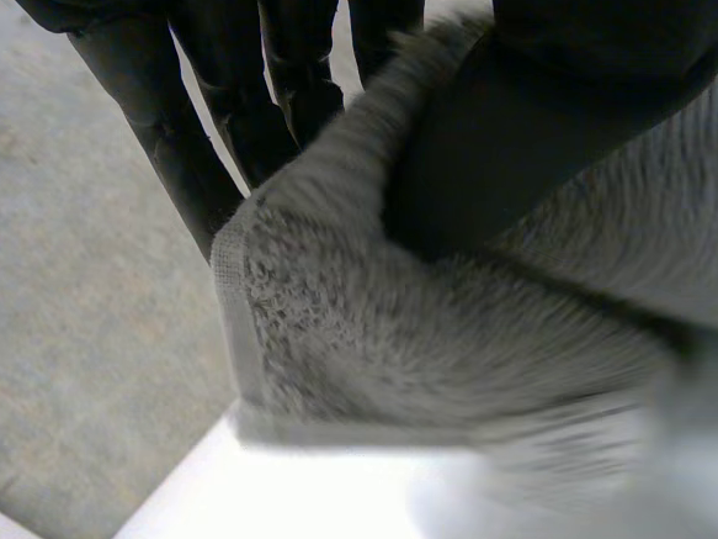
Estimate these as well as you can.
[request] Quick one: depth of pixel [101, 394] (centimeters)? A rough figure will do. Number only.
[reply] 60
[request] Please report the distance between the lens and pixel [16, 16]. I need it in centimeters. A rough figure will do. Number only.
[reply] 55
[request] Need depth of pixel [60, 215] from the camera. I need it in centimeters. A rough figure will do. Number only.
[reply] 58
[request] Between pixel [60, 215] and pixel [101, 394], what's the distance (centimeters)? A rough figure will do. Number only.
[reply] 22
